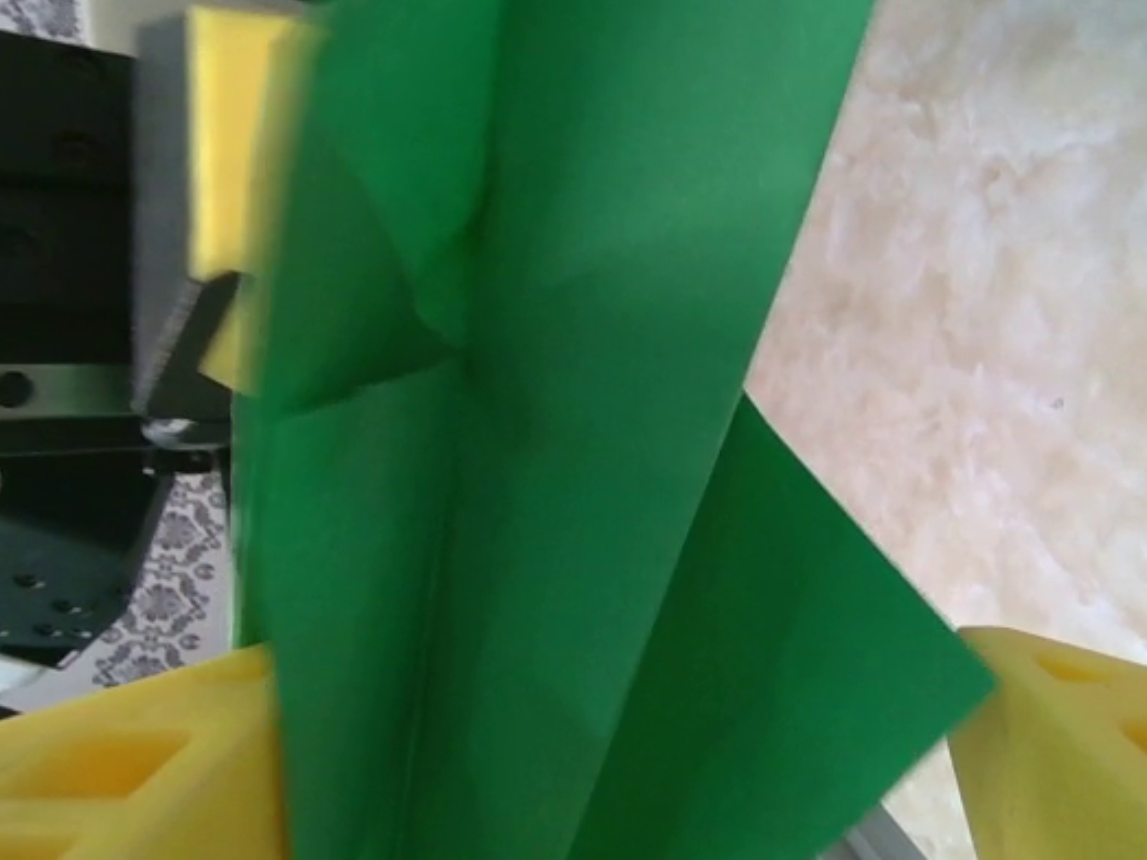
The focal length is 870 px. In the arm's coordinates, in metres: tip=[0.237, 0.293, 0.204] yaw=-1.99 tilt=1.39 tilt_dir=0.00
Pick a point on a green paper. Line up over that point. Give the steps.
Green paper: at (573, 619)
Where the gripper would land: right of the image
Gap right in the image ≈ 0.009 m, after correcting for the viewing angle (in raw pixels, the point is left of the landing spot)
Gap up in the image ≈ 0.001 m
Image right, in the arm's axes = (cos(yaw), sin(yaw)) = (cos(-1.99), sin(-1.99)) = (-0.407, -0.913)
Image up, in the arm's axes = (-sin(yaw), cos(yaw)) = (0.913, -0.407)
Move = gap right * image right + gap up * image up = 0.009 * (-0.407, -0.913) + 0.001 * (0.913, -0.407) = (-0.003, -0.009) m
Target = tip + move = (0.237, 0.293) + (-0.003, -0.009) = (0.234, 0.284) m
Distance to move = sqrt((-0.003)^2 + (-0.009)^2) = 0.009 m
Lined up to begin with (within 0.02 m)? 0.009 < 0.02, so yes
